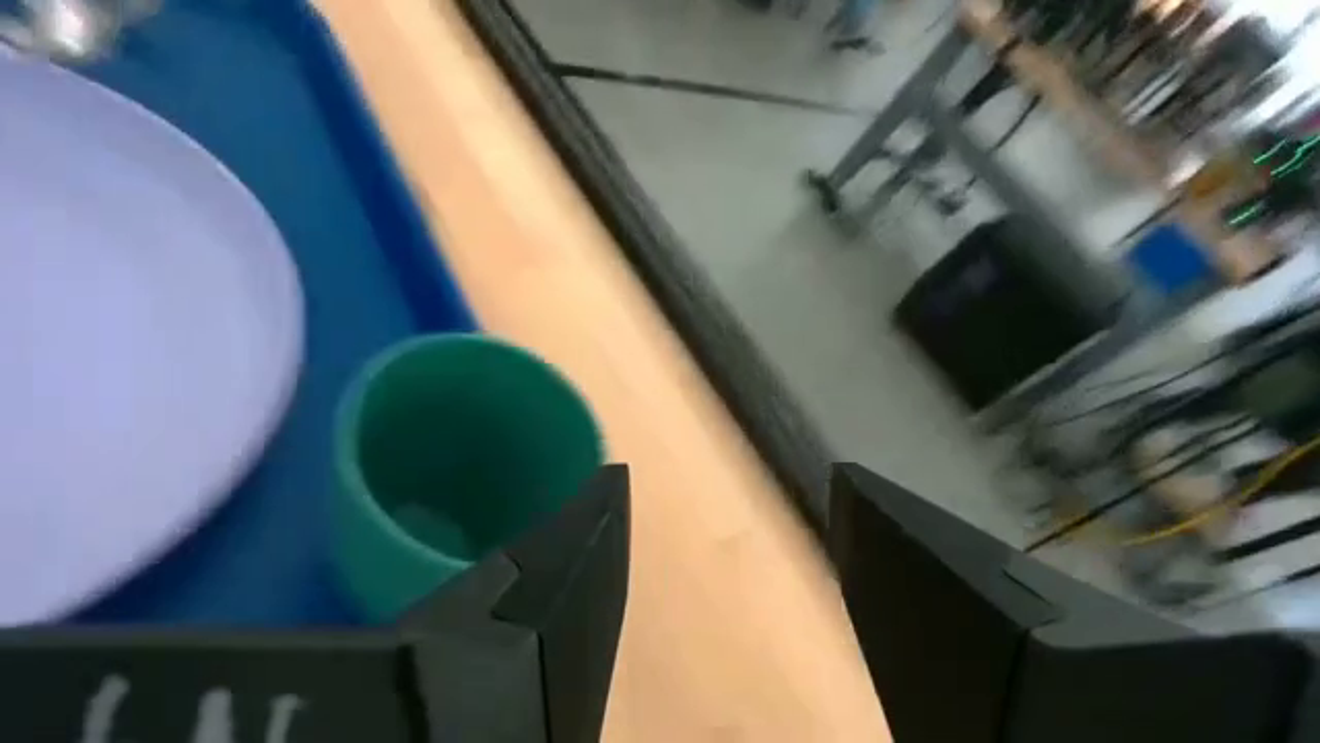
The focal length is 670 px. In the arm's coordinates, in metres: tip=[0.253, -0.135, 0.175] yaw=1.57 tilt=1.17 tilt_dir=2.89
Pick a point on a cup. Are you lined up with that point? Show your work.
Cup: pixel (465, 486)
Where the gripper would land, going straight down: (421, 739)
Gap right in the image ≈ -0.012 m (as if seen from straight overhead; perspective puts the point's pixel right of the landing spot)
Gap up in the image ≈ 0.079 m
Image right, in the arm's axes = (cos(yaw), sin(yaw)) = (cos(1.57), sin(1.57)) = (0.001, 1.000)
Image up, in the arm's axes = (-sin(yaw), cos(yaw)) = (-1.000, 0.001)
Move = gap right × image right + gap up × image up = -0.012 × (0.001, 1.000) + 0.079 × (-1.000, 0.001) = (-0.079, -0.012) m
Goal = tip + move = (0.253, -0.135) + (-0.079, -0.012) = (0.174, -0.147) m
Distance to move = √((-0.079)² + (-0.012)²) = 0.080 m
Lined up (within 0.02 m)? 0.080 ≥ 0.02, so no
